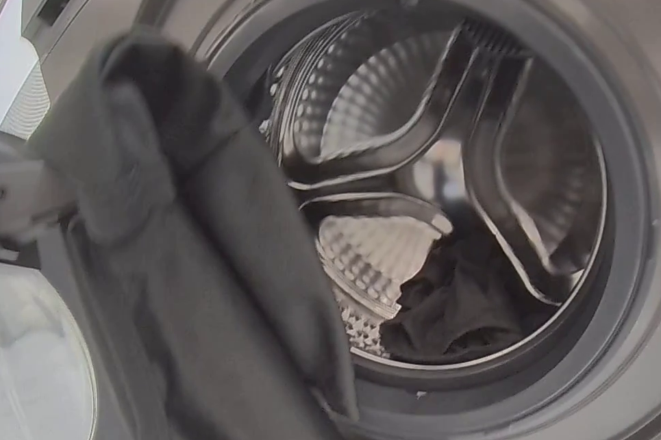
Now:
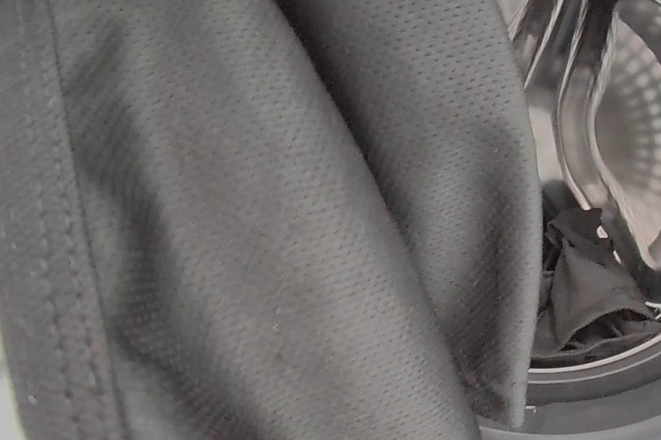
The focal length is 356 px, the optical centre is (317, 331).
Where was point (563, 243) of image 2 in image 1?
[455, 268]
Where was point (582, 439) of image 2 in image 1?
[442, 419]
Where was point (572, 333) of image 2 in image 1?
[451, 341]
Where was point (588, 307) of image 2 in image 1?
[463, 322]
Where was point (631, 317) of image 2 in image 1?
[497, 330]
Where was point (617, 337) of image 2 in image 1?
[485, 344]
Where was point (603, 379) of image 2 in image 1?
[473, 375]
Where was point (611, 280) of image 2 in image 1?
[483, 302]
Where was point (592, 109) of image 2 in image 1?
[497, 149]
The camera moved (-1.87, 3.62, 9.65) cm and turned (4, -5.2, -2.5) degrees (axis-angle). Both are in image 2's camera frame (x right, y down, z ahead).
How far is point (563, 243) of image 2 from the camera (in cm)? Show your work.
In image 1: (455, 268)
Lens distortion: too large to triangulate
Estimated depth: about 25.1 cm
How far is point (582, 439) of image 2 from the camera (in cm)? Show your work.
In image 1: (442, 419)
Lens distortion: too large to triangulate
Estimated depth: about 15.2 cm
